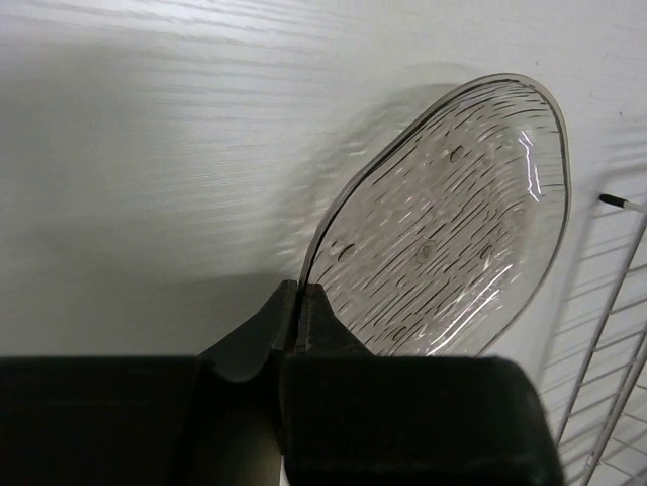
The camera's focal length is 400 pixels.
From the lens, the surface at (484, 160) is about seven inches away.
From the lens, the surface at (93, 465) is about one inch away.
The Euclidean distance from the surface at (228, 101) to the surface at (169, 336) measures three inches.
Measured in 3D, the distance from the surface at (484, 160) to the surface at (60, 176) is six inches.
Measured in 3D, the distance from the surface at (64, 410) to the surface at (505, 94) is seven inches.
